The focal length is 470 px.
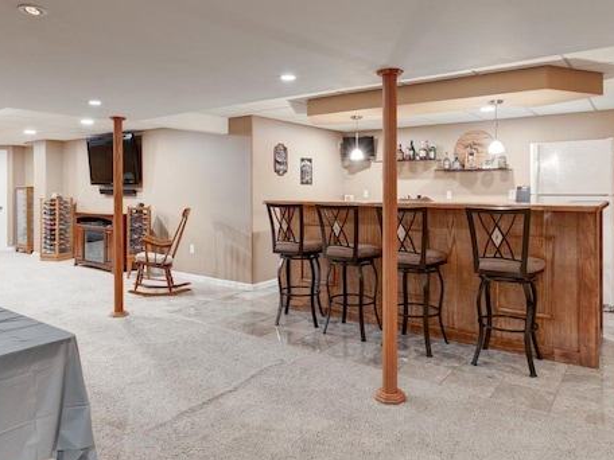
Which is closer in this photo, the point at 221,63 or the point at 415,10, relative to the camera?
the point at 415,10

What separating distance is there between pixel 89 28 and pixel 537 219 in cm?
347

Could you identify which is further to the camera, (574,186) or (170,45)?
(574,186)

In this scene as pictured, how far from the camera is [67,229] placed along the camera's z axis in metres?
8.43

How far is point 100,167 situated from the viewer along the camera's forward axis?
7717mm

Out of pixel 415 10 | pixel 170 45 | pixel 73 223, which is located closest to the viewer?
pixel 415 10

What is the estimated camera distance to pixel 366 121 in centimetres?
644

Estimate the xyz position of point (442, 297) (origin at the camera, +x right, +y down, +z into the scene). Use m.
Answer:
(1.18, 0.59, 4.22)

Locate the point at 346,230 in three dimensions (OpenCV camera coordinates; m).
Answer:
(0.41, 0.00, 4.93)

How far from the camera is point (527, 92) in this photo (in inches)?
165

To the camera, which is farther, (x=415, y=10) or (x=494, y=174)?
(x=494, y=174)

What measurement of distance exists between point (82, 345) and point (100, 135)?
15.9 feet

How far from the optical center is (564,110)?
5871 millimetres

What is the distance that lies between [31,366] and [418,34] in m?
2.24

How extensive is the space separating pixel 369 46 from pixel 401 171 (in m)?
5.00

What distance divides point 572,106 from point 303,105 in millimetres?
3218

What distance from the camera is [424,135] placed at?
713 cm

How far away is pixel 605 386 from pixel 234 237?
432 centimetres

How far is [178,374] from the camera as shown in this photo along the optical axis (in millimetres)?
3409

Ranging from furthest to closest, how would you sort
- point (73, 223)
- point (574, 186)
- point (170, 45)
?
point (73, 223) → point (574, 186) → point (170, 45)

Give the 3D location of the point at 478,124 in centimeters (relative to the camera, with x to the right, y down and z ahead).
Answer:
(244, -152, 666)

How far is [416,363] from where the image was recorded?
3703 millimetres

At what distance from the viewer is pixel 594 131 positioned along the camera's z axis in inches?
235
